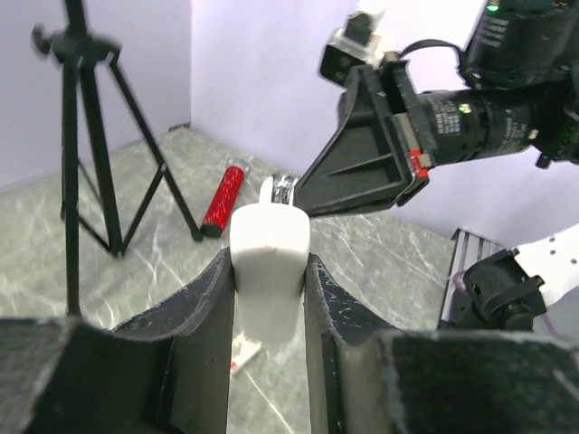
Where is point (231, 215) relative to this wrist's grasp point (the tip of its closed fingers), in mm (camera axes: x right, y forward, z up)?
(-99, 502, 24)

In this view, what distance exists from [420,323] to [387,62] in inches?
16.23

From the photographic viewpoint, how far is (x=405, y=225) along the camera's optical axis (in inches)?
28.72

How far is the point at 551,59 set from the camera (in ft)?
0.759

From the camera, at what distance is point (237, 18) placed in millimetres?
750

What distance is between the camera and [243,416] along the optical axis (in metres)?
0.387

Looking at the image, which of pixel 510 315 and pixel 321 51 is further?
pixel 321 51

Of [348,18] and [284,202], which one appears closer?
[284,202]

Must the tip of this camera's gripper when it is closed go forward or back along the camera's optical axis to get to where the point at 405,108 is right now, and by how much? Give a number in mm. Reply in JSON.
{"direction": "forward", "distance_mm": 95}

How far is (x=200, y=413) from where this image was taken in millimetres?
77

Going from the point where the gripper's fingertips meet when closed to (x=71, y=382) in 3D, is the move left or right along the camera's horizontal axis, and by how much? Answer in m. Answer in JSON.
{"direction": "left", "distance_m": 0.017}

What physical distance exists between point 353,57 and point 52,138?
0.610 m

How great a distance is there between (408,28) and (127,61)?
55.5 centimetres

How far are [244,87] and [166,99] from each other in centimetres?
19.6

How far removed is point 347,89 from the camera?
0.898ft

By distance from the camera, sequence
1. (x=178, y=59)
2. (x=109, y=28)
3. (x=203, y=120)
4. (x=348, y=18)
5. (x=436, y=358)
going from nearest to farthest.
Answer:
(x=436, y=358), (x=348, y=18), (x=109, y=28), (x=178, y=59), (x=203, y=120)

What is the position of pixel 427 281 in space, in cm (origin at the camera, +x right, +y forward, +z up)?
(24.0, 60.8, -10.8)

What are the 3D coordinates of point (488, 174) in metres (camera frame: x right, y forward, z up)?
(0.382, 0.668, 0.086)

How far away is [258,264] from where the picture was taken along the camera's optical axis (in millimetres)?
133

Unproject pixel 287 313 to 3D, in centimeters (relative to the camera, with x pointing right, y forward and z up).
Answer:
(0.0, 14.5, -3.8)

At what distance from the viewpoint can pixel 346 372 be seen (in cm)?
5.0

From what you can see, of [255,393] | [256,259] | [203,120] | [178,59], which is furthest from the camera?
[203,120]

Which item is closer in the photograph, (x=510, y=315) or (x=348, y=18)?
(x=348, y=18)

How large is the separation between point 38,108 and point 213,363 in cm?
70.5

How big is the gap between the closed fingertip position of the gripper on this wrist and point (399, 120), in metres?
0.147

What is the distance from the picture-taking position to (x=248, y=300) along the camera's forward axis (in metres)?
0.141

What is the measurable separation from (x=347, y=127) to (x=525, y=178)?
1.810 feet
